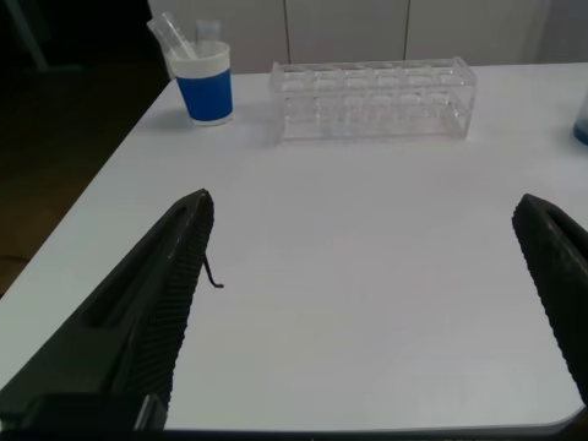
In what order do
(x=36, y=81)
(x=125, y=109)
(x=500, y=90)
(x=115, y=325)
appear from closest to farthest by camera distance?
(x=115, y=325) < (x=500, y=90) < (x=125, y=109) < (x=36, y=81)

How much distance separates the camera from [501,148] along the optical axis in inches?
17.46

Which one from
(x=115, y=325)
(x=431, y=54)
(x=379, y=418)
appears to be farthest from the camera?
(x=431, y=54)

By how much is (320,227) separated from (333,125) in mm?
171

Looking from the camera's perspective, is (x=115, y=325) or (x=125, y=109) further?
(x=125, y=109)

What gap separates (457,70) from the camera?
45.1 centimetres

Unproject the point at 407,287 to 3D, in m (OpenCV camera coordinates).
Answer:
(0.090, 0.052, 0.305)

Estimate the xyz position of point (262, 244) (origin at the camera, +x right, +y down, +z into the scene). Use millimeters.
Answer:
(-27, 21, 357)

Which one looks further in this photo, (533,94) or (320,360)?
(533,94)

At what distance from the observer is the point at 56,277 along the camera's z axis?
34.8 cm

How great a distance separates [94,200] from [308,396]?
31.2cm

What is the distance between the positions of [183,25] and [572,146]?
3.830 ft

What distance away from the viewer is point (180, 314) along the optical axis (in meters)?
0.09

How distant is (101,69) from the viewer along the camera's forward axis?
307.0cm

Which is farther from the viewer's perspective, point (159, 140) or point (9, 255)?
point (9, 255)

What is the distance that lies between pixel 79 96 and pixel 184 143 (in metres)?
2.64

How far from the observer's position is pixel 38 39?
3170mm

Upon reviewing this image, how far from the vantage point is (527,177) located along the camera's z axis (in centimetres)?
40.0

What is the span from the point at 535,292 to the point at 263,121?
38.5cm

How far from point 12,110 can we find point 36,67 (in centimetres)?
82.5

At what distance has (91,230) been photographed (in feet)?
1.28

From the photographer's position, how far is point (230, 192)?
421 millimetres

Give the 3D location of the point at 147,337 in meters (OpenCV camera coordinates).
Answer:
(-0.028, 0.023, 0.079)
